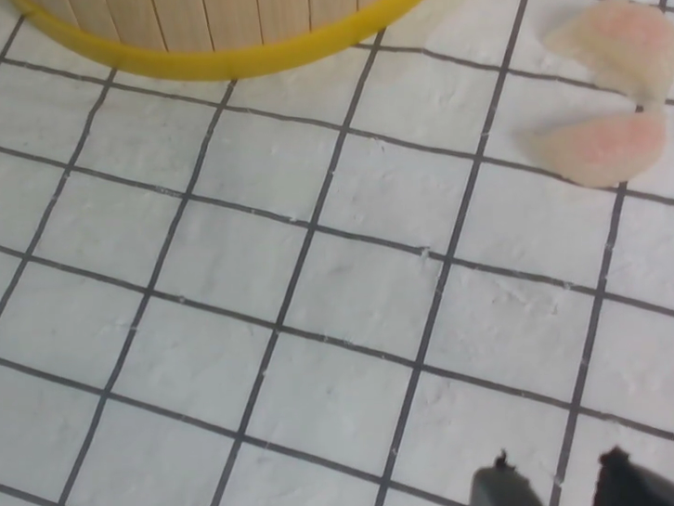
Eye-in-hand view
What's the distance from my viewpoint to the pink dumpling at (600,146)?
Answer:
The pink dumpling at (600,146) has a depth from the camera of 29.2 centimeters.
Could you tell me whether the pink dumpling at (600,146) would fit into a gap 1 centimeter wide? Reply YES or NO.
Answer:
NO
